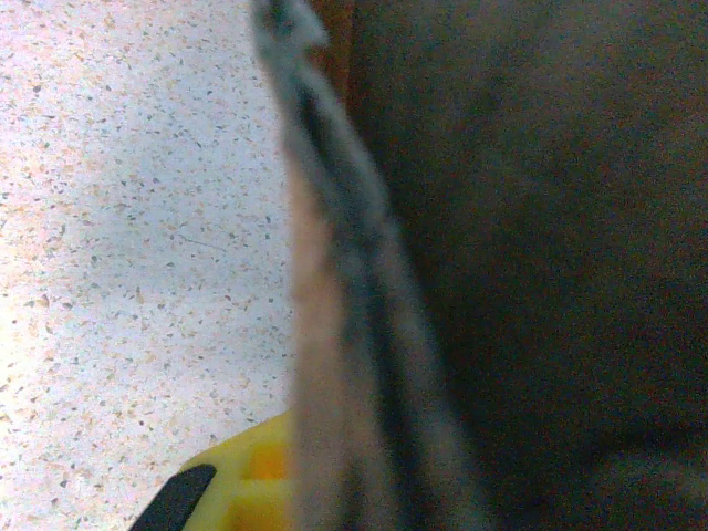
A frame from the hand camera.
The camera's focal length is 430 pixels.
Q1. Need to know the nearer one: pixel [25, 175] or pixel [177, 153].
A1. pixel [25, 175]

Q2. Where along the depth axis is pixel [40, 268], counting from the camera, in m? No need to be exact. Digits only.
A2. 0.20

Q3. What's the straight distance from pixel [177, 153] over to pixel [209, 383], in m? No need to be exact. Digits only.
A3. 0.13

Q4. Depth estimate for pixel [209, 383], please. Answer in m. No need to be exact. Digits only.
A4. 0.23

Q5. In the actual world, pixel [81, 118] is how far from pixel [187, 410], in m? No need to be exact. Digits only.
A5. 0.17

